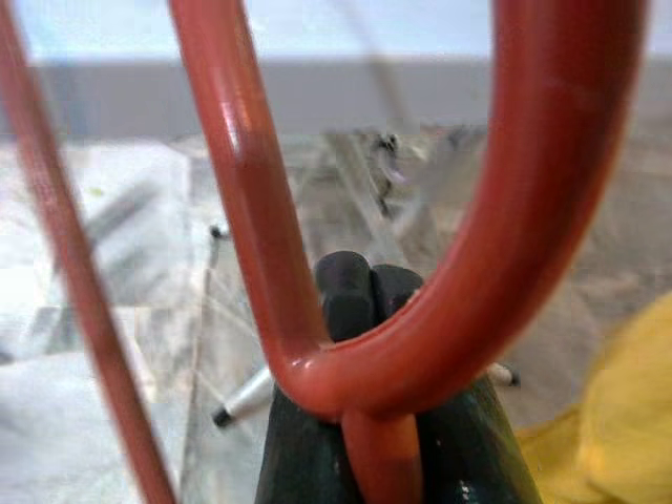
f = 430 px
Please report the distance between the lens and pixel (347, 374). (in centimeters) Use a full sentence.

Relative to the camera, pixel (347, 374) sits at a depth of 6.6 cm.

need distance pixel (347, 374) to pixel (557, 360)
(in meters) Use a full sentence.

The distance from pixel (347, 374) to pixel (557, 360) is 0.979 m.

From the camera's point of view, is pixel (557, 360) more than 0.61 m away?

yes

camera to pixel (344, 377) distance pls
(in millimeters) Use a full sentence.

From where the picture was taken, pixel (344, 377) is about 66 mm away.

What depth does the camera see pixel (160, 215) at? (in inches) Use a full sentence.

The camera is separated from pixel (160, 215) by 42.9 in.

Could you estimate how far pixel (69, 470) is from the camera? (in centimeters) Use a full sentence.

The depth of pixel (69, 470) is 71.9 cm.

